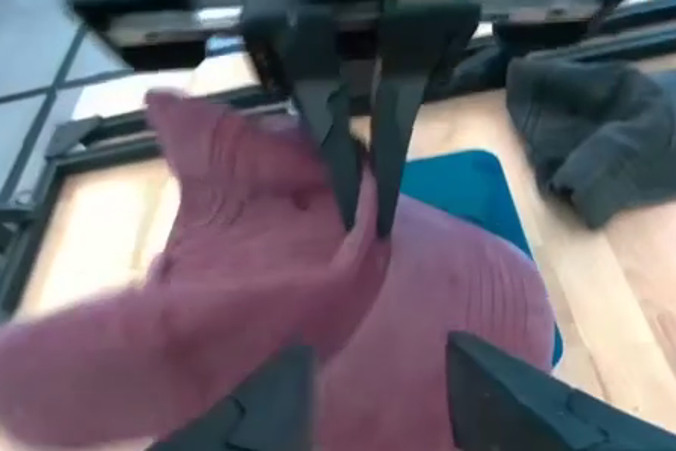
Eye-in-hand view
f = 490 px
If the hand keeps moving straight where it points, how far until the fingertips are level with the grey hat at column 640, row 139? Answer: 289 mm.
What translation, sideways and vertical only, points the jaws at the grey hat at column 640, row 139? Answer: Right 228 mm, up 15 mm.
